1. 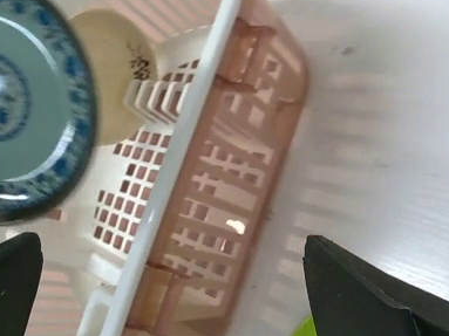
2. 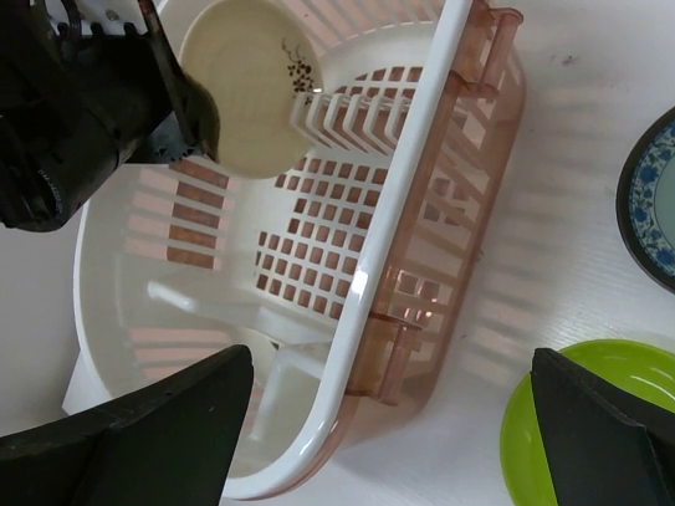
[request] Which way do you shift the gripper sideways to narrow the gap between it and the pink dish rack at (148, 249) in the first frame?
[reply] left
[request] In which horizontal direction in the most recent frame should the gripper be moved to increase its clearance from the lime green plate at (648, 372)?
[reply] left
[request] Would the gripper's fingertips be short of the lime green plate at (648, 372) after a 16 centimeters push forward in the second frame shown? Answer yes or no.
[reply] No
